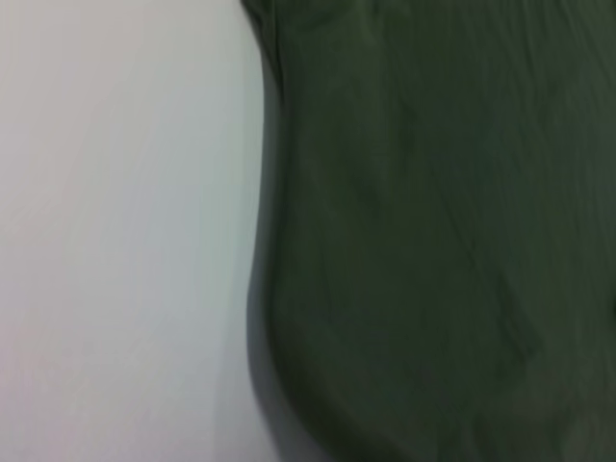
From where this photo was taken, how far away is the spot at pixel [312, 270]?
21.2 centimeters
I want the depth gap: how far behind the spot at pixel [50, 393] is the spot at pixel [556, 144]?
25.3 centimeters
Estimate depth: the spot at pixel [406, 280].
25.2 centimeters
